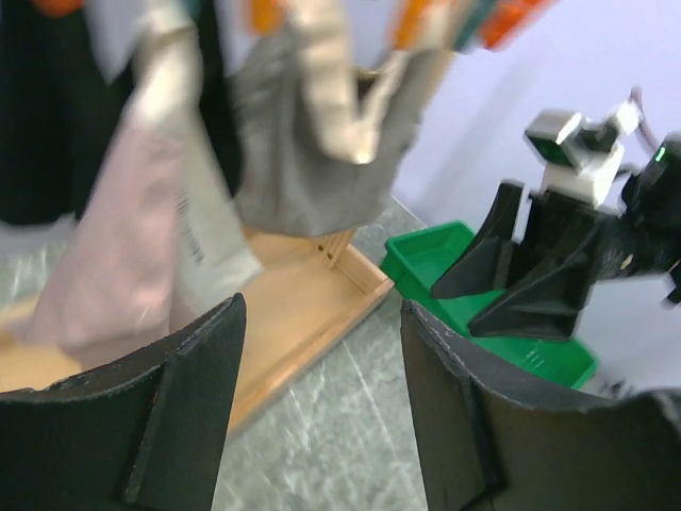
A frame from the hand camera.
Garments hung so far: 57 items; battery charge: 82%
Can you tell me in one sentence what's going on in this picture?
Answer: Several pieces of fabric hang from orange and teal clips above a light wooden frame, with a robot gripper and a green bin off to the right.
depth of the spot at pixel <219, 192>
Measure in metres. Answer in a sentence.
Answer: The camera is 0.281 metres from the spot at pixel <219, 192>.
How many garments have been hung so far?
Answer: So far, 57 items have been hung.
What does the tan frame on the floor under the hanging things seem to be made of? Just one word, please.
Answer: Wood
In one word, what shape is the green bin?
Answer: Rectangular
